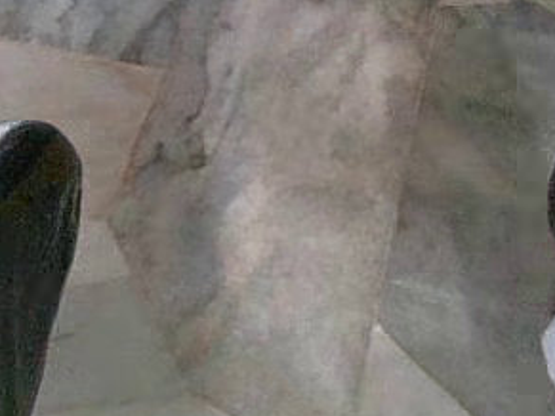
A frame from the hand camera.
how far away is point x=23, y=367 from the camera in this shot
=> Roughly 8 cm.
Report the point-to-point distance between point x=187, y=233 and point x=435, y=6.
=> Roughly 42 cm in a straight line.
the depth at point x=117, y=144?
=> 89 cm, roughly.
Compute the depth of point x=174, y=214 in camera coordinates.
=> Maybe 85 cm.
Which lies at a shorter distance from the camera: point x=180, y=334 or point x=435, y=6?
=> The closer one is point x=180, y=334.
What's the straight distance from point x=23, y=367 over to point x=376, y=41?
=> ~89 cm
